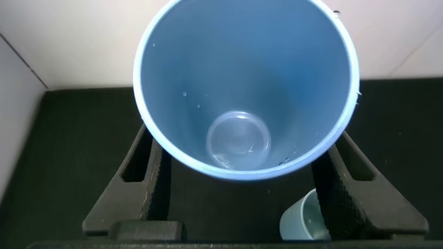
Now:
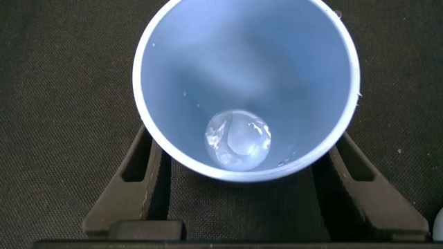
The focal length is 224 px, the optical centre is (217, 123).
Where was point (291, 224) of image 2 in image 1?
[219, 230]
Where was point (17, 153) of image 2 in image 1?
[81, 202]
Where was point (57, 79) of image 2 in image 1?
[103, 163]
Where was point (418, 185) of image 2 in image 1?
[275, 208]
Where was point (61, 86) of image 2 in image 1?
[105, 166]
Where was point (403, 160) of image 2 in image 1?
[269, 198]
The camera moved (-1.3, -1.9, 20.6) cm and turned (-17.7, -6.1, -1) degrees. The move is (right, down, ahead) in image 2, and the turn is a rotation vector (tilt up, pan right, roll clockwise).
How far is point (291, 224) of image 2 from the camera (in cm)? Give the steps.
In image 1: (219, 230)
Lens distortion: small
Without the rotation = (219, 230) rotated by (17.7, 6.1, 1) degrees = (241, 154)
Disparity in y = 154 - 224 = -70 px
Pixels from centre = 154 - 123 = 31 px
Depth = (focal length * move down - pixels from centre * move ahead) / disparity = (224 * (-1.9) - 31 * 20.6) / (-70) = (-425.6 - 638.6) / (-70) = -1064.2 / (-70) = 15.2 cm
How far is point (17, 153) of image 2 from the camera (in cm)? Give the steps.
In image 1: (81, 202)
Lens distortion: small
Without the rotation = (81, 202) rotated by (17.7, 6.1, 1) degrees = (117, 126)
Disparity in x = 117 - 17 = 100 px
Pixels from centre = 117 - 217 = -100 px
Depth = (focal length * move right - pixels from centre * move ahead) / disparity = (224 * (-1.3) - (-100) * 20.6) / 100 = (-291.2 - (-2060)) / 100 = 1768.8 / 100 = 17.7 cm
